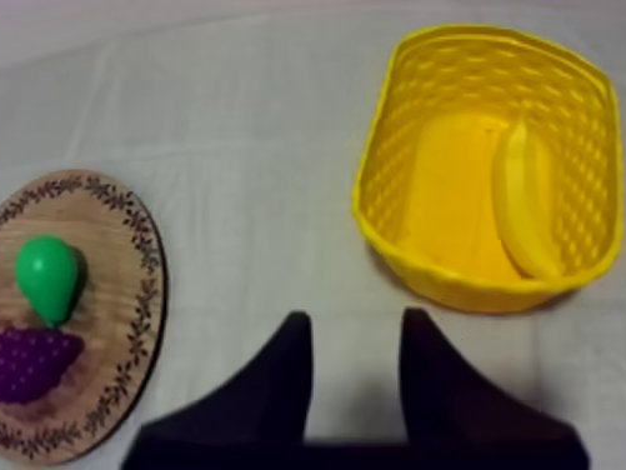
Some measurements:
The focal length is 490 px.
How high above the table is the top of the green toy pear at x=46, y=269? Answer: It reaches 6.0 cm.
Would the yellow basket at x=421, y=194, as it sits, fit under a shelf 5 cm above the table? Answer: no
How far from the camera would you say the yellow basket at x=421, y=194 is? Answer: I'd estimate 41.7 cm.
